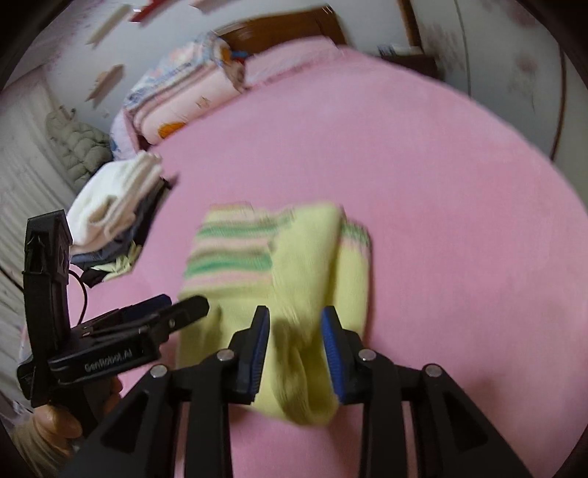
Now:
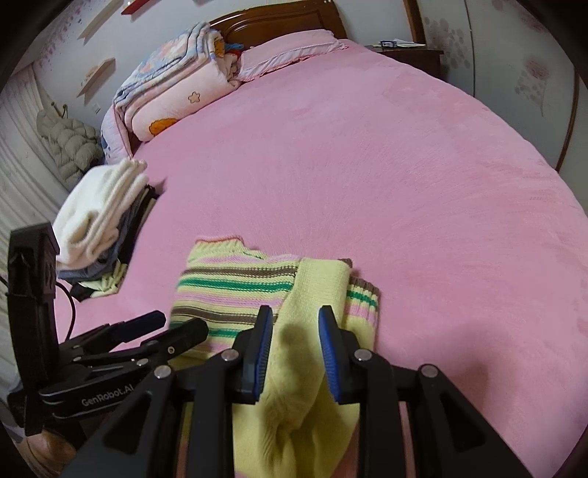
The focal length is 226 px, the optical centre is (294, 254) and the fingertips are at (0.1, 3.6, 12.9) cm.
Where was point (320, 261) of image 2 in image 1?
[315, 207]
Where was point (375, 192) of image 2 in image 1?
[371, 173]
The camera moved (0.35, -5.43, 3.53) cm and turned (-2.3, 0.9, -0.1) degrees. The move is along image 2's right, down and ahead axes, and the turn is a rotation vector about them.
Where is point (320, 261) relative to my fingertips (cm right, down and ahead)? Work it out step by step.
In image 1: (315, 207)
Lens distortion: small
With the camera's turn undone = (315, 207) rotated by (2.3, -0.9, 0.1) degrees = (312, 198)
Shift in y = 198 - 261 = -63 px
Pixels from centre = 198 - 254 = -56 px
Depth = (focal length * move down - pixels from centre * move ahead) / shift = (226 * (-5.43) - (-56) * 3.53) / (-63) = (-1227.18 - (-197.68)) / (-63) = -1029.5 / (-63) = 16.3 cm
Right of the camera = (x - centre x) * depth / focal length = (320 - 294) * 16.3 / 226 = 1.9 cm
Down from the camera = (y - centre y) * depth / focal length = (261 - 254) * 16.3 / 226 = 0.5 cm
From the fingertips = (right, down, depth) - fingertips = (1.9, 0.5, 16.3) - (0.1, 3.6, 12.9) = (1.8, -3.1, 3.4) cm
Between the fingers? no
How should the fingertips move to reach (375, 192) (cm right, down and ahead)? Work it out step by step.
In image 1: (371, 173)
Lens distortion: too large to triangulate
Estimated depth: about 23.9 cm
Right of the camera: about 9.2 cm
Down from the camera: about -7.0 cm
From the fingertips = (right, down, depth) - fingertips = (9.2, -7.0, 23.9) - (0.1, 3.6, 12.9) = (9.1, -10.6, 11.0) cm
Between the fingers? no
